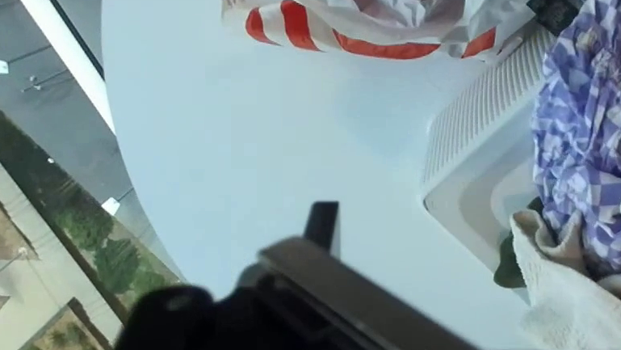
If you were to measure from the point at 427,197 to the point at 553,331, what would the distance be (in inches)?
5.88

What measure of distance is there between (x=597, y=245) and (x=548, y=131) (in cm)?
9.3

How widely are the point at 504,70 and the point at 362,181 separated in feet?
0.767

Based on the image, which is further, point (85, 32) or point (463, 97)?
point (85, 32)

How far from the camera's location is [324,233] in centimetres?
14.5

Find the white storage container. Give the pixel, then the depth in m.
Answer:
(488,107), 0.500 m

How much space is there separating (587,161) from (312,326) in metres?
0.353

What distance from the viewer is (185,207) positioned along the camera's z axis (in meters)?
0.821

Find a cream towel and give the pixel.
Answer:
(596, 314)

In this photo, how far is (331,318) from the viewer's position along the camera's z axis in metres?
0.097

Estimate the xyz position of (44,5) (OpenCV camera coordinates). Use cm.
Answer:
(-69.6, -45.1, 164.8)

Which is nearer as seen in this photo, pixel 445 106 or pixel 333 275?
pixel 333 275

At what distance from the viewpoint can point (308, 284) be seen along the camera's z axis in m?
0.108

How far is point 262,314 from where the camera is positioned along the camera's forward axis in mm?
114

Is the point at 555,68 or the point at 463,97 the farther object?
the point at 463,97

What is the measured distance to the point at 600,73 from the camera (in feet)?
1.209

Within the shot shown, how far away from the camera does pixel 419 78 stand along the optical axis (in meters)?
0.615

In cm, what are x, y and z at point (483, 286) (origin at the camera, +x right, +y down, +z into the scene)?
(21.1, 13.7, 71.3)

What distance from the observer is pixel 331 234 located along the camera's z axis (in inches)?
5.79
